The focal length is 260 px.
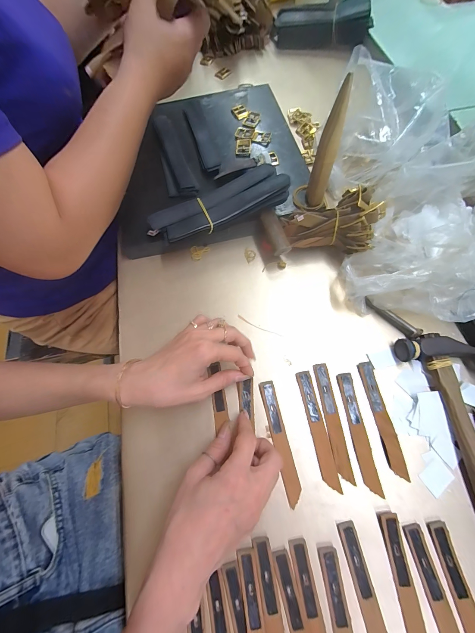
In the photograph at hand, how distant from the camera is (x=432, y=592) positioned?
0.783 feet

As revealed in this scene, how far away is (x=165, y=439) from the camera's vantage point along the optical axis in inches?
11.67

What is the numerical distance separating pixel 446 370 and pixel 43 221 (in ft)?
1.464

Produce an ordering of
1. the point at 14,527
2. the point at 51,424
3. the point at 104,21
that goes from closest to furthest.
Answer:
the point at 14,527 < the point at 104,21 < the point at 51,424

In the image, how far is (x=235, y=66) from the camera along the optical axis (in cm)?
52.0

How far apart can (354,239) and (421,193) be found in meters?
0.088

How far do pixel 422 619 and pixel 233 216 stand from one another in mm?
455

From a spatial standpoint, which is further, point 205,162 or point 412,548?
point 205,162

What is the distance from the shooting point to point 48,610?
281 mm

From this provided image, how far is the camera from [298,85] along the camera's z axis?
0.512 metres

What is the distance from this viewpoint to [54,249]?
0.838ft

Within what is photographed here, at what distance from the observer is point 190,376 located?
0.252 metres

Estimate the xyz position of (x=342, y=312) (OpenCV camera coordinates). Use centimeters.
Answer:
(13.8, -0.5, 34.4)

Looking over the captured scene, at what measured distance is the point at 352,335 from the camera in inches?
13.08

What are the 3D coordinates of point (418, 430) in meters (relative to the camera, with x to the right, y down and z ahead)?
(0.200, 0.126, 0.286)

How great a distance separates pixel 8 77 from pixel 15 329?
13.17 inches

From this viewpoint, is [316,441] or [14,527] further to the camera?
[14,527]

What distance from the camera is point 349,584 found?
0.795 ft

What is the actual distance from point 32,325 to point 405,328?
54.1 cm

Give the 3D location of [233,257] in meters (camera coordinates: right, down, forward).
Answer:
(-0.006, -0.085, 0.376)

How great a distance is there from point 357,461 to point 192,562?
184 millimetres

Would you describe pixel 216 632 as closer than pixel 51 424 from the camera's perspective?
Yes

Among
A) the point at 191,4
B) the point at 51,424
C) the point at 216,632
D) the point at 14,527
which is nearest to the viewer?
the point at 216,632
